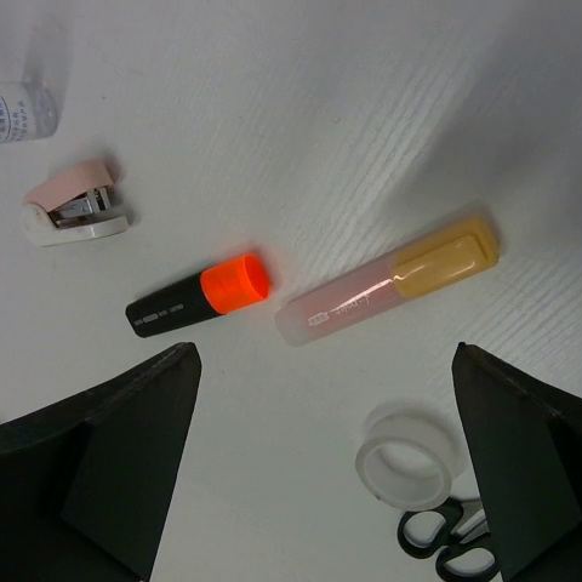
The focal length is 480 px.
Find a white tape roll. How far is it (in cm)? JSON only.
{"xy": [412, 458], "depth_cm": 26.5}
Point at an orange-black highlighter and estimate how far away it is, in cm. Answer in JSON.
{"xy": [200, 297], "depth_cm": 26.3}
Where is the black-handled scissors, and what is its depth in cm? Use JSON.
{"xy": [454, 540], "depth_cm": 27.2}
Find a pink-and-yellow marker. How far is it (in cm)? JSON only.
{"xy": [388, 281], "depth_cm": 22.0}
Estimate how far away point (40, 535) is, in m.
0.07
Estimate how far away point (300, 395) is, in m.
0.28
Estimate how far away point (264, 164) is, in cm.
23.7
